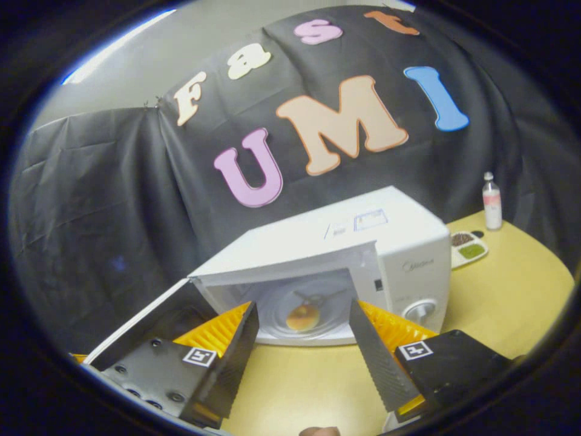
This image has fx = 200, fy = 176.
What's the camera depth reading for the spot at (x=333, y=135)? Give it in m.
Answer:
Estimated at 0.576 metres.
Determine the distance from the spot at (x=294, y=242) to the spot at (x=333, y=135). Give it in m.
Answer:
0.459 metres or so.
What distance separates the spot at (x=465, y=229) from the camera? Give it in m.
Answer:
Close to 0.449 metres.
From the camera, how far is the spot at (x=176, y=140)? Give it in m.
Answer:
Around 0.830 metres.
Distance from the spot at (x=176, y=140) to the spot at (x=322, y=106)? Give it in m.
Answer:
0.765 metres or so.
Distance of the spot at (x=403, y=347) from the lens? Give it in m.
Answer:
0.060 metres from the camera.
camera to the spot at (x=322, y=106) distance pls
Give it in m.
Answer:
Estimated at 0.552 metres.
